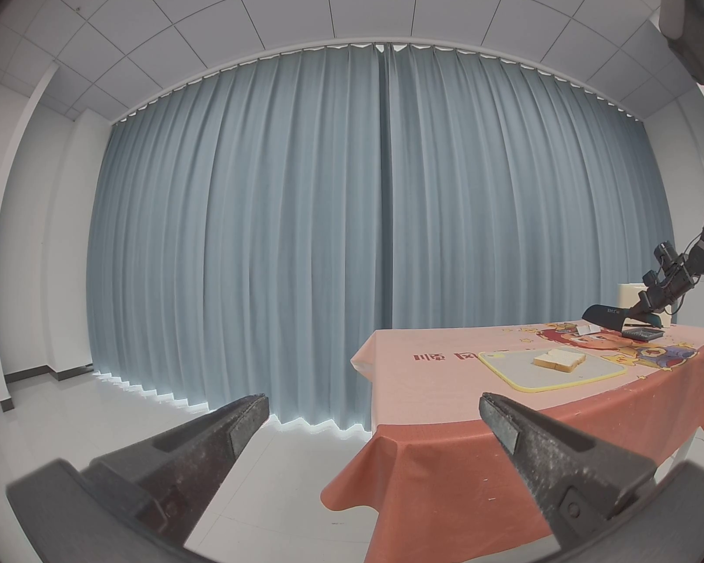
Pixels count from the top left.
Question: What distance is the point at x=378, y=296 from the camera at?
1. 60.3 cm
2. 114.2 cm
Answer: 2

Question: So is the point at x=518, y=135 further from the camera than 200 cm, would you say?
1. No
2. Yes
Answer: 1

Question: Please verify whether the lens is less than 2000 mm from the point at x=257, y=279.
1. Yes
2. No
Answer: 1

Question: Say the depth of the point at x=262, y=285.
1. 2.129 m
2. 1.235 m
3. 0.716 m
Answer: 2

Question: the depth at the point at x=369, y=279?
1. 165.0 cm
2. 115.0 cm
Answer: 2

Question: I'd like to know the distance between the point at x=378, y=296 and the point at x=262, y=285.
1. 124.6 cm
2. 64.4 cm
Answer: 2

